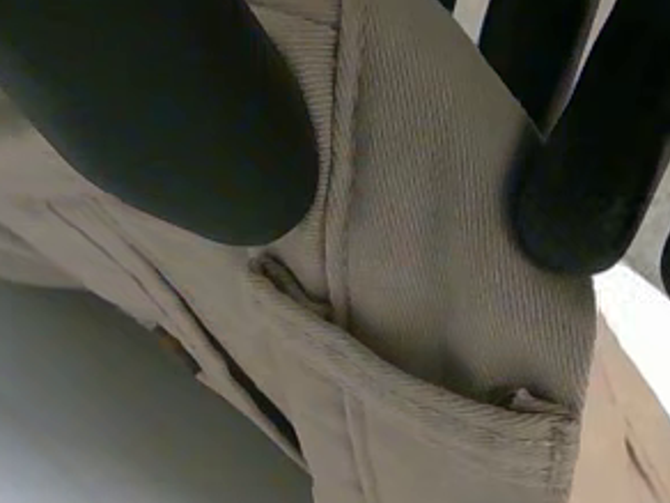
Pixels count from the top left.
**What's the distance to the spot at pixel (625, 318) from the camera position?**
61.4 centimetres

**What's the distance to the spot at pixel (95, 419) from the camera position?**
29.6 centimetres

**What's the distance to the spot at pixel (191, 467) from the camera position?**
29.5 centimetres

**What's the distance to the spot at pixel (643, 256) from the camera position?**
70.6 centimetres

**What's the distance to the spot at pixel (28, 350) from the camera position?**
30.7 centimetres

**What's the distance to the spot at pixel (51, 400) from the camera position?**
29.4 centimetres

